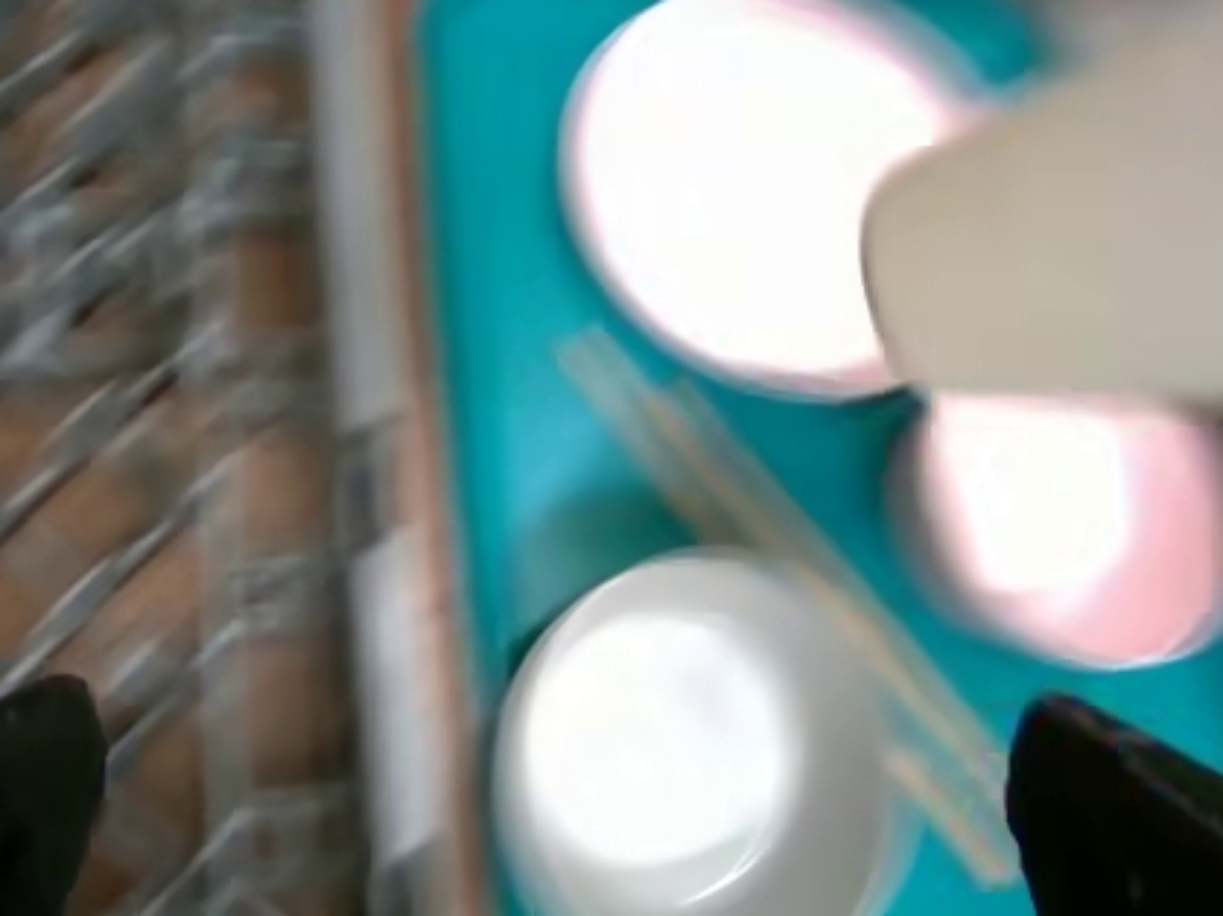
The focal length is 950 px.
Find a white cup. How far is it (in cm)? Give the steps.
Position in the image: (678, 745)
Edges: (500, 730), (885, 730)
Apparent size = 885 − 500 = 385 px
Physical size ≈ 12.6 cm
Depth = focal length × physical size / apparent size = 950 × 12.6 / 385 = 31.1 cm
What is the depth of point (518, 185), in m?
0.375
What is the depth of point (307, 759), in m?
0.289
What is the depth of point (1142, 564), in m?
0.352
